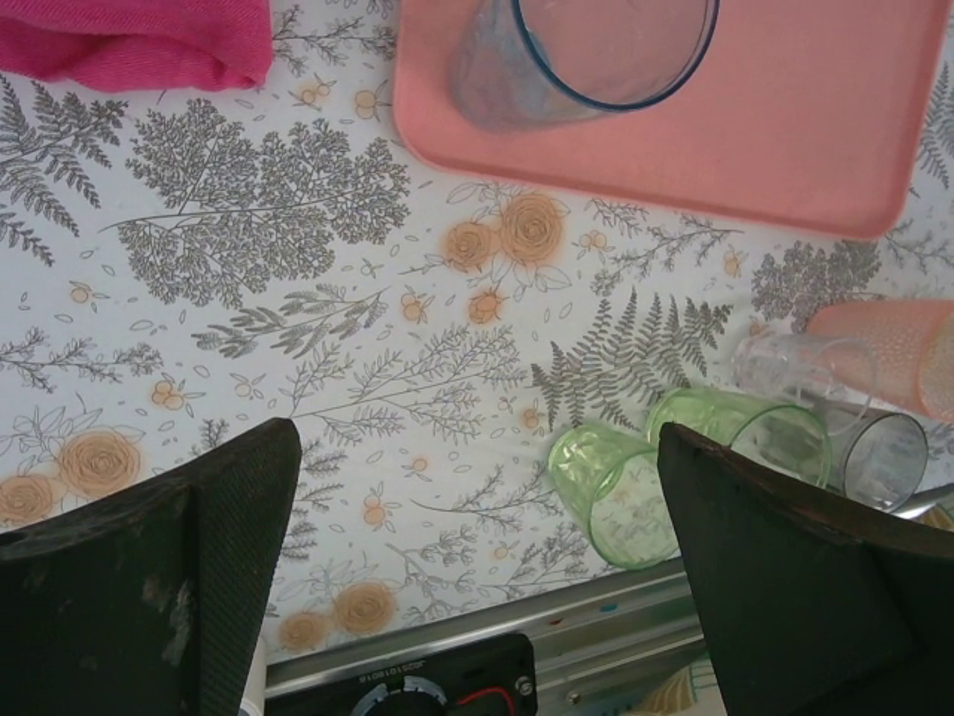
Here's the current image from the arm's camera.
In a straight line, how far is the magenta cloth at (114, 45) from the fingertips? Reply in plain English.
26.0 cm.
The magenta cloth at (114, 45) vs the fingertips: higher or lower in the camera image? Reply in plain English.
The magenta cloth at (114, 45) is higher in the camera image.
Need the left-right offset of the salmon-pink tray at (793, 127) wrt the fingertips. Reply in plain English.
About 21.7 cm right.
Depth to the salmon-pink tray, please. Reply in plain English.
It's about 39.9 cm away.
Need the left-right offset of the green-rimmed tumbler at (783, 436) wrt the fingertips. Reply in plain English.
19.0 cm right to line up with the green-rimmed tumbler at (783, 436).
